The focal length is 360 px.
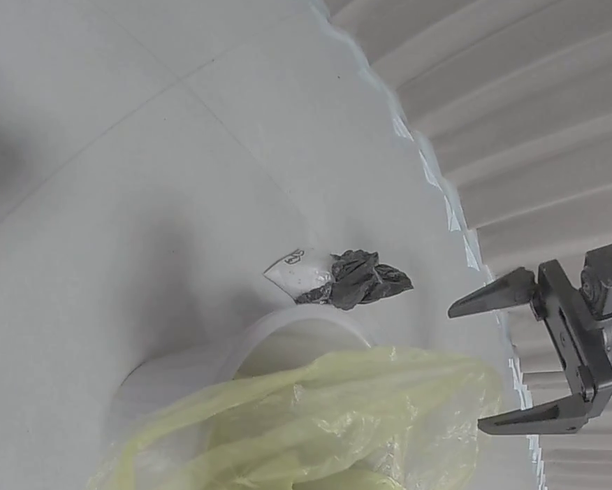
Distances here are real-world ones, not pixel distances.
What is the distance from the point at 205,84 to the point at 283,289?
1.235 ft

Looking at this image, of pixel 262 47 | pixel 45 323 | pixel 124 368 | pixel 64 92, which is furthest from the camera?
pixel 262 47

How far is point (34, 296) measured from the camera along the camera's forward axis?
31.2cm

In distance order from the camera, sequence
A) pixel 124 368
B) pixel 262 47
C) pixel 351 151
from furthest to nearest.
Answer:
pixel 351 151
pixel 262 47
pixel 124 368

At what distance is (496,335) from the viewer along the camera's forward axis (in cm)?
147.2

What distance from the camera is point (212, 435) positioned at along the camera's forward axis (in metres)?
0.171

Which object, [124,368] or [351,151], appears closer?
[124,368]

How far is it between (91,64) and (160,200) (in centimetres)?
23.8

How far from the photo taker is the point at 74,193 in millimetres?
385

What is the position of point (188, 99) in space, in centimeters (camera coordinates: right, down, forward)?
(-17.4, -24.4, 57.4)

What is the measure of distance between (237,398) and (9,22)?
598 millimetres

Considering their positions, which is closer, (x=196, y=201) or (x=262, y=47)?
(x=196, y=201)

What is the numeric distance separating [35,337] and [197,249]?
0.819 ft

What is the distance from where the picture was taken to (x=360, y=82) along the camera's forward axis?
1.087m

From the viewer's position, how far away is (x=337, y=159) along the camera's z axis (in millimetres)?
841

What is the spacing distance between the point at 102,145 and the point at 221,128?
0.220 m

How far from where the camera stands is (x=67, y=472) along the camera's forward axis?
0.897 feet

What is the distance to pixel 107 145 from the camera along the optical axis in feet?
1.443

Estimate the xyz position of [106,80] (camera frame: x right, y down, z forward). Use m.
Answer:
(-0.267, -0.258, 0.472)

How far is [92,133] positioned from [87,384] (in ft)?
1.082

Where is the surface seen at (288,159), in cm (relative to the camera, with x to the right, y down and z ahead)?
(-2.9, -16.0, 70.9)

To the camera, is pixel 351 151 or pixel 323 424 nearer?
pixel 323 424

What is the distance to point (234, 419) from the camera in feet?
0.582
